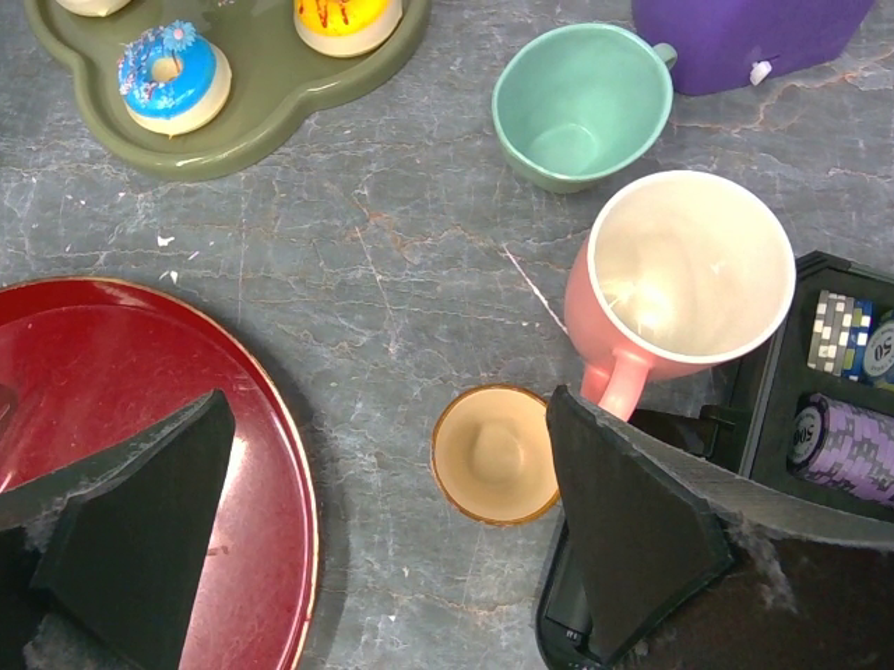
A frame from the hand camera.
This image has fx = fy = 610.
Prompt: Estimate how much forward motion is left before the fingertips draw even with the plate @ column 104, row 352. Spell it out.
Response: Fourteen centimetres.

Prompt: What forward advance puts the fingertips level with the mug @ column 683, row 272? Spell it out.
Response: Thirteen centimetres.

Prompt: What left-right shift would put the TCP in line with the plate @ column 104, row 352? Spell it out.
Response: Seventeen centimetres to the left.

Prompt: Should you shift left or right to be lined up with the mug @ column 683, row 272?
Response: Right.

